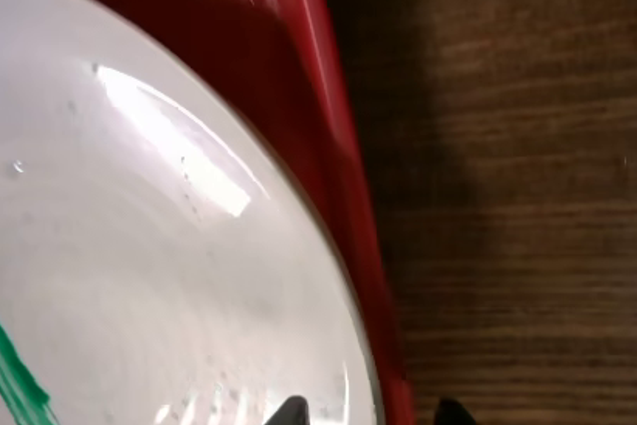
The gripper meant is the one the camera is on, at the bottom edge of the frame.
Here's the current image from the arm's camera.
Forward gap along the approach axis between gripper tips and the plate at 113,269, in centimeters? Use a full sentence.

In the gripper's forward direction, the gap from the tips to the plate at 113,269 measures 4.1 cm.

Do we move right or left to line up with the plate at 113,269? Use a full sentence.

Relative to the gripper, the plate at 113,269 is on the left.

